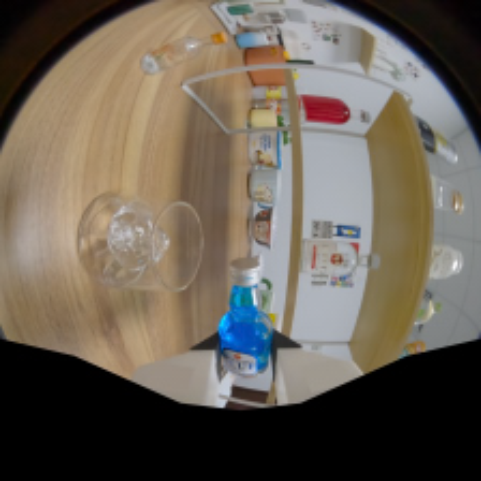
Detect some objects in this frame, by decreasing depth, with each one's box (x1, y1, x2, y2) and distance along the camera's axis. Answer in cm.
clear glass bottle: [301, 238, 380, 277]; 18.0 cm
red bottle: [298, 94, 369, 125]; 16.6 cm
wooden shelf: [281, 71, 303, 337]; 16.0 cm
clear glass cup: [77, 193, 204, 292]; 9.9 cm

